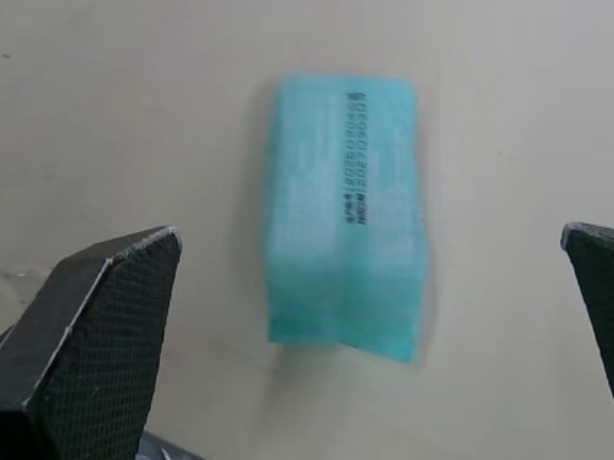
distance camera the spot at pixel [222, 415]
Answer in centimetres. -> 14.9 cm
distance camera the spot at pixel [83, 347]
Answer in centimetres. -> 6.6 cm
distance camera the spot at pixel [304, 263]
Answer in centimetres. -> 16.2 cm
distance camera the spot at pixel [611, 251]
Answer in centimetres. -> 8.7 cm
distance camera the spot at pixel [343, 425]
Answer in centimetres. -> 15.1 cm
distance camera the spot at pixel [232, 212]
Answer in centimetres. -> 17.3 cm
